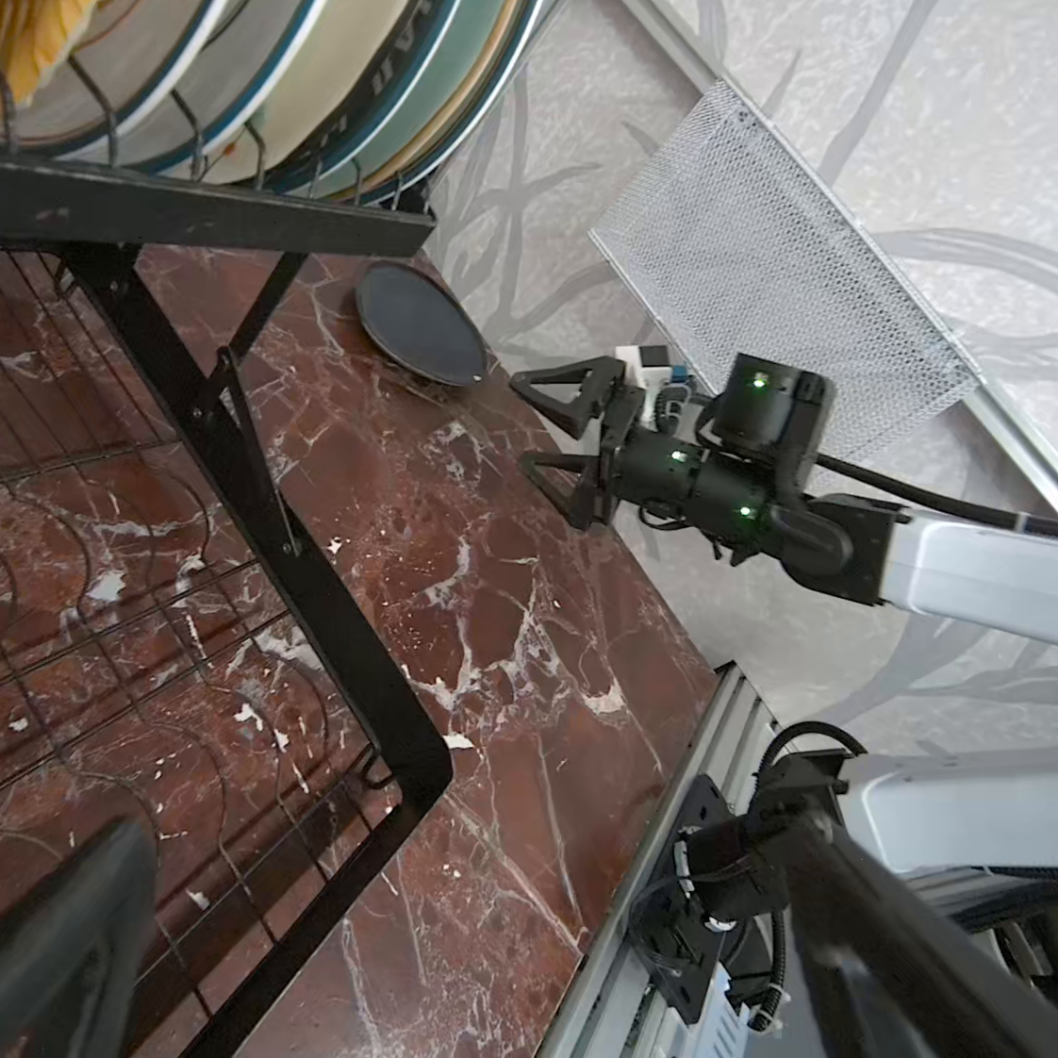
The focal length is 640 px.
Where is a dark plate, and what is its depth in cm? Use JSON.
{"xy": [419, 324], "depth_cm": 71.9}
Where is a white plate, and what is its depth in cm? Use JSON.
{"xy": [256, 46], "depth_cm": 15.8}
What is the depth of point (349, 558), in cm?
47.5
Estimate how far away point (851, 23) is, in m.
0.617
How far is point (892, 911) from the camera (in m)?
0.072
